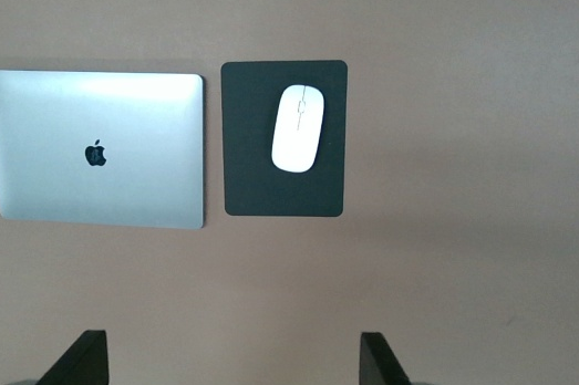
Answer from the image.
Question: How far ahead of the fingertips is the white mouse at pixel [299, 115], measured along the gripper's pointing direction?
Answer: 38.5 centimeters.

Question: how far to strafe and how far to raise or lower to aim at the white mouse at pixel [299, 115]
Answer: Right 5.9 centimeters, then up 12.4 centimeters.

